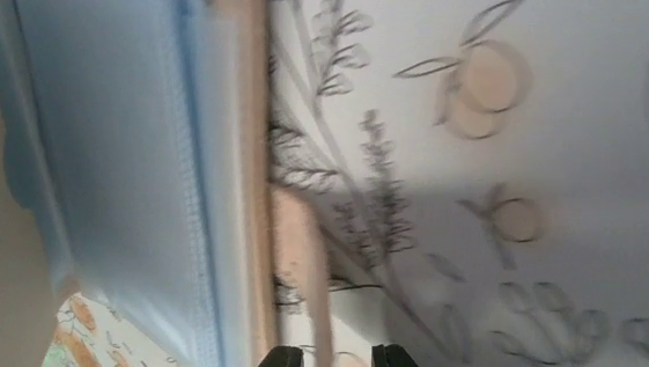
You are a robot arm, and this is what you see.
The estimated depth of point (449, 268) from the camera is 8.0 cm.
Measured in 3D, the distance from point (67, 227) to point (449, 268) is 10.9 cm.
The image puts point (67, 227) at a depth of 13.9 cm.
Point (95, 144) lies at roughly 11.3 cm from the camera.
When point (186, 22) and point (1, 301) are compared by distance to the camera, the closer is point (186, 22).
When point (184, 300) and point (349, 140) are compared by camera distance, the farther is point (184, 300).
Taking depth into account, point (186, 22) and point (95, 144) are 4.5 cm apart.
